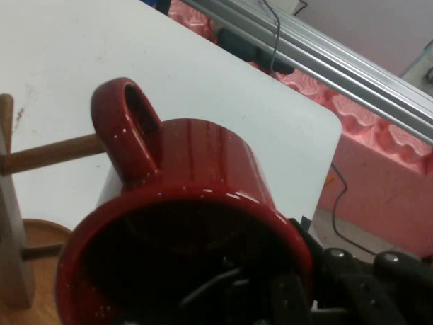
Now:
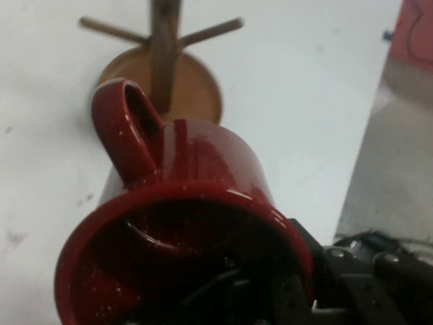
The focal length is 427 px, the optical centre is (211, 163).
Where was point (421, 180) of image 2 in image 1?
out of view
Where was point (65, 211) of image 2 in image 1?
out of view
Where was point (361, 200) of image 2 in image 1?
out of view
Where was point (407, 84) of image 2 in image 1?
[338, 239]
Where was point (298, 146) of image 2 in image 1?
out of view
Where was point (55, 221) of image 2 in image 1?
out of view
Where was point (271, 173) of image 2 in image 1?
out of view
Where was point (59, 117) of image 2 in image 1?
out of view
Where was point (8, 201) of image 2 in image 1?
out of view
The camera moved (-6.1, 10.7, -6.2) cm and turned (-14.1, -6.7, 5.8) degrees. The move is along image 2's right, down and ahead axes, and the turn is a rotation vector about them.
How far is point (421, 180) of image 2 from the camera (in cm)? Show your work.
Same point in image 1: out of view, so can't triangulate
Depth ≈ 122.2 cm
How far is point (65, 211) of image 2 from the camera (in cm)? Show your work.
Same point in image 1: out of view, so can't triangulate
Depth ≈ 46.6 cm
